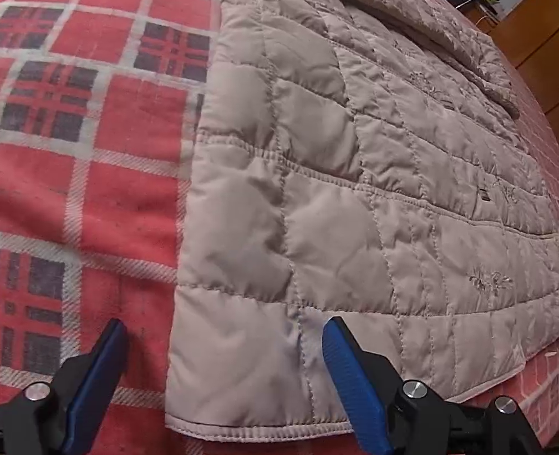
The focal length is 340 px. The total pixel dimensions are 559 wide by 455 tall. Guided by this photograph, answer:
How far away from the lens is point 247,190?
0.12 meters

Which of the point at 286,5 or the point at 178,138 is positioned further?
the point at 286,5

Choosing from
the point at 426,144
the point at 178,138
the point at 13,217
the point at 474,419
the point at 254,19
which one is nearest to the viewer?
the point at 474,419

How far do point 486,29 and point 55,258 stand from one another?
2.58m

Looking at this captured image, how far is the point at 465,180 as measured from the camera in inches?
8.39

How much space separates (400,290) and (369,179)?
5.4cm

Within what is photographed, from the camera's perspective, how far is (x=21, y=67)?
0.370ft

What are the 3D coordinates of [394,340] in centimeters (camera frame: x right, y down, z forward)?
(4.9, 4.6, 13.1)

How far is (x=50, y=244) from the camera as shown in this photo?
0.326ft

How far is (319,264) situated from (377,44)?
195 millimetres

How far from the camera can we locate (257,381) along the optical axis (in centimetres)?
9.2

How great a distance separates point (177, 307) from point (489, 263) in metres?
0.20

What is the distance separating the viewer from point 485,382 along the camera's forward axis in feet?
0.52

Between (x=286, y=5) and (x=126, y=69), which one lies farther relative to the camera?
(x=286, y=5)

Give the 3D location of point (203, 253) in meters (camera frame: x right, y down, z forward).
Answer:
(-0.023, 0.008, 0.105)

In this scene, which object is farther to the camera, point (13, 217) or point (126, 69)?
point (126, 69)

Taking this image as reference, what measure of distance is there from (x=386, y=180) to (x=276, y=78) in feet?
0.24

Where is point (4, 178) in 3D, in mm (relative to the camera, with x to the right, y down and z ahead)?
(-101, -19, 97)

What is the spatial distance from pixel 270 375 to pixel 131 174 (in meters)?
0.09

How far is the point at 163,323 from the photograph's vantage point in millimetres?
109

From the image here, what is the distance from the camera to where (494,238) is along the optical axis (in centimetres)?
20.9

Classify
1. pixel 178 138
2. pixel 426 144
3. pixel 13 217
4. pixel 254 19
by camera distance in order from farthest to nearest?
pixel 426 144, pixel 254 19, pixel 178 138, pixel 13 217

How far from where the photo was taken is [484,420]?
68mm
